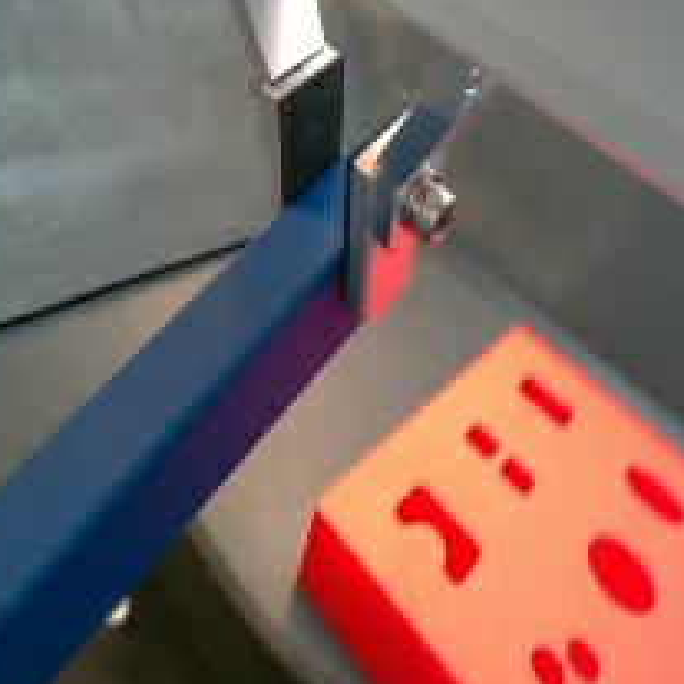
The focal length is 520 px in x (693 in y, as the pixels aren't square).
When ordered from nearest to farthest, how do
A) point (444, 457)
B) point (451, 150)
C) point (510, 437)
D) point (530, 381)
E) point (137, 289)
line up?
point (444, 457), point (510, 437), point (530, 381), point (137, 289), point (451, 150)

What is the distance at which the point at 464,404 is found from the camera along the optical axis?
33.2cm

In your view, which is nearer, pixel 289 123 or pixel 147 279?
pixel 289 123

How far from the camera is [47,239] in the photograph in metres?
0.358

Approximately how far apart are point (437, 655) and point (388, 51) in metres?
0.524

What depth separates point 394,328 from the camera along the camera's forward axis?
0.455m

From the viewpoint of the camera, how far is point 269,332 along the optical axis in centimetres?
12.0

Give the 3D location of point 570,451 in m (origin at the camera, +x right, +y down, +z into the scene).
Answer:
(0.143, 0.052, 0.330)

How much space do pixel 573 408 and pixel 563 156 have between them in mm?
233

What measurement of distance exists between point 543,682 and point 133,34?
45.0cm

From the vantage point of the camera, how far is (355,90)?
0.609m

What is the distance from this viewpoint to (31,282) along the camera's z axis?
1.137ft

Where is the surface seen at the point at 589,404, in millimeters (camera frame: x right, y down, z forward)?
(173, 33, 368)

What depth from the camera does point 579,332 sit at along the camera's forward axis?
512mm

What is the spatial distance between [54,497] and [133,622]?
0.164m

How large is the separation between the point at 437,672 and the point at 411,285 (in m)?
0.322

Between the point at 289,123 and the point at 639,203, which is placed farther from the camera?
the point at 639,203

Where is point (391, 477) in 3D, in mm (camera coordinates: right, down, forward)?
(26, 55, 277)

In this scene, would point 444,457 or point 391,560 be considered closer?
point 391,560

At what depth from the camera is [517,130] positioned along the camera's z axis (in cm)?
53.2

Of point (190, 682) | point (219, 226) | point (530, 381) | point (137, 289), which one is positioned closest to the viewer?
point (190, 682)

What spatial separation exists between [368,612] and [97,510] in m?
0.175

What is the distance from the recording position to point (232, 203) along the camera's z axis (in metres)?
0.469
